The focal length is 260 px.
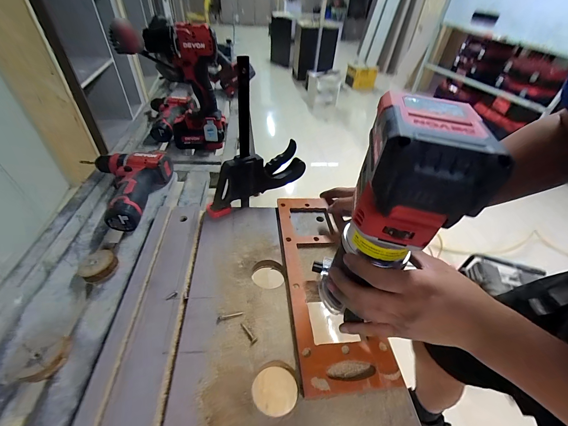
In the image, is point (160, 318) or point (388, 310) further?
point (160, 318)

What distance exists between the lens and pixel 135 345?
0.958ft

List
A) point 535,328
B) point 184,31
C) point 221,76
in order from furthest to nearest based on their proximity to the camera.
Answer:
1. point 221,76
2. point 184,31
3. point 535,328

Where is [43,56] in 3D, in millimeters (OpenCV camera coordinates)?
(-1072, -698, 1172)

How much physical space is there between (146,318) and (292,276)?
0.624 feet

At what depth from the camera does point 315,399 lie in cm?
27.4

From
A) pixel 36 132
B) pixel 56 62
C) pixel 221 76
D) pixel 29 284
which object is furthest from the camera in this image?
pixel 36 132

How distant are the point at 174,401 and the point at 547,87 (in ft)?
9.158

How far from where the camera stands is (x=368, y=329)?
0.297 metres

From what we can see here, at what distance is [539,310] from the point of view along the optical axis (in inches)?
17.05

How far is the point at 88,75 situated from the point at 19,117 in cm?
58.3

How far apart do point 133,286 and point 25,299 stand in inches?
6.04

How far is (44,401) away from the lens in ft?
0.882

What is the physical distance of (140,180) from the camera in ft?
1.609

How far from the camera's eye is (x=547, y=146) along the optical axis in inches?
14.10

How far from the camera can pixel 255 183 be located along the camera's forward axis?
0.476m

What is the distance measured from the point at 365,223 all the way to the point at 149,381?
276 millimetres

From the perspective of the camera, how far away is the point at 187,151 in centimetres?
64.7

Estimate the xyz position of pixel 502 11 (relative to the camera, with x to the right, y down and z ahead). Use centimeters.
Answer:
(155.7, -143.6, 188.0)

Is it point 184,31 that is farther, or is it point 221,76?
point 221,76

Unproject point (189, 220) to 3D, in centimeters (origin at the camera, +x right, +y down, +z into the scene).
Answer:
(-16.3, 1.2, 45.4)

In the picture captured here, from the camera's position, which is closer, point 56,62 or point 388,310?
point 388,310

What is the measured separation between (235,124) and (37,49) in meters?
1.078
